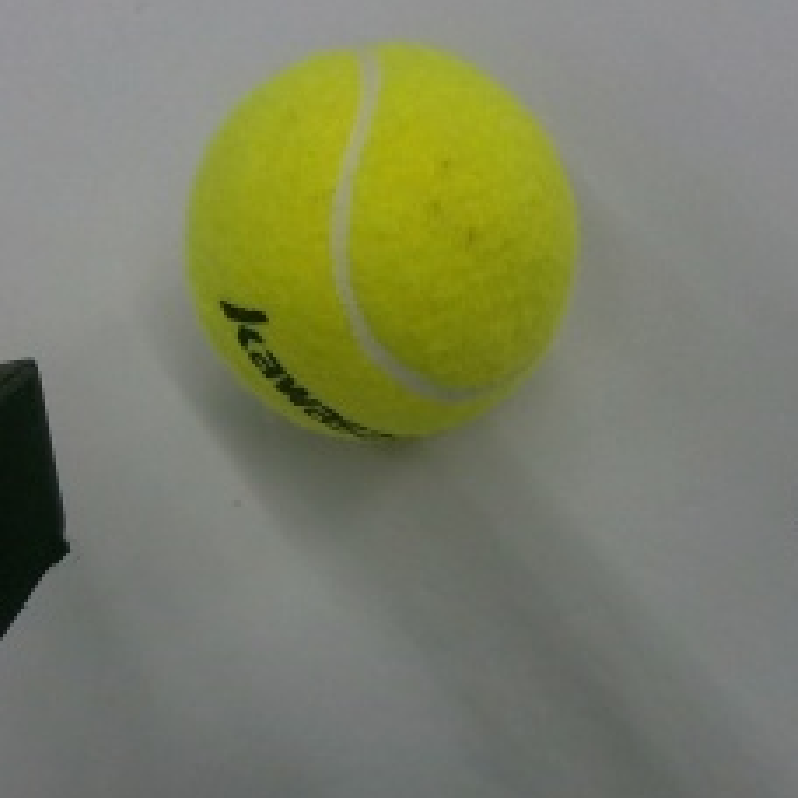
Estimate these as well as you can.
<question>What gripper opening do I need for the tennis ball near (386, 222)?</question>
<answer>0.060 metres.</answer>
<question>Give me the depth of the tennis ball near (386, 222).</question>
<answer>0.104 metres.</answer>
